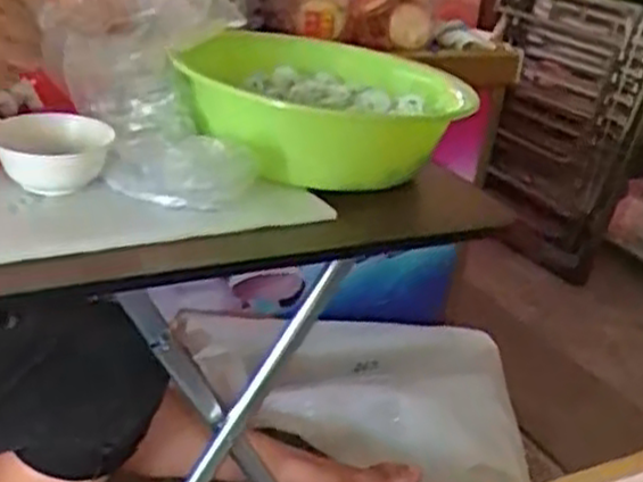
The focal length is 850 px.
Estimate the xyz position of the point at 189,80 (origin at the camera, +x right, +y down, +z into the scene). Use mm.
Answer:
(-140, -171, 909)

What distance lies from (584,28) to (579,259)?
710 mm

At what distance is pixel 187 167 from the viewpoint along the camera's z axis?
0.788m

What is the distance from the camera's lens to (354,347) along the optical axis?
1.617 m

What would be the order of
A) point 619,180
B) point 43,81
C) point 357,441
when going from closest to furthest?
point 43,81
point 357,441
point 619,180

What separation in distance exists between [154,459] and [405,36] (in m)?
0.839

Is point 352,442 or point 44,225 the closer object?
point 44,225

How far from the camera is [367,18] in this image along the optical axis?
4.877 feet

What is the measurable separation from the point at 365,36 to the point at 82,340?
0.878 m

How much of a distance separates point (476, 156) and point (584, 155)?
0.667 meters

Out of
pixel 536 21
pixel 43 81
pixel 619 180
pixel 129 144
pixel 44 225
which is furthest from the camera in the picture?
pixel 536 21

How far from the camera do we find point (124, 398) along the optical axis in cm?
92.3

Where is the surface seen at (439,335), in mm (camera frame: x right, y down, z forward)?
(231, 185, 1659)

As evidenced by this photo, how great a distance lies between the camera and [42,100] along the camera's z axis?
1022 mm

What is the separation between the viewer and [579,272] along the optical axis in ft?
6.999

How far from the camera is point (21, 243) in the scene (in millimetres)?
794

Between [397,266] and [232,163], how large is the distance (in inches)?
36.23

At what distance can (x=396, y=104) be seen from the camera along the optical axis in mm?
997

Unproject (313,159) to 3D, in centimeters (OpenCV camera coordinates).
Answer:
(-0.8, -8.5, 89.0)

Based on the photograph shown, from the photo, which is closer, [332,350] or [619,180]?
[332,350]

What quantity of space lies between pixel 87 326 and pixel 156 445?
1.420 feet

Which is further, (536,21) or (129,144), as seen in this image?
(536,21)

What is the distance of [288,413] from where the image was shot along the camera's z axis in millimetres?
1413
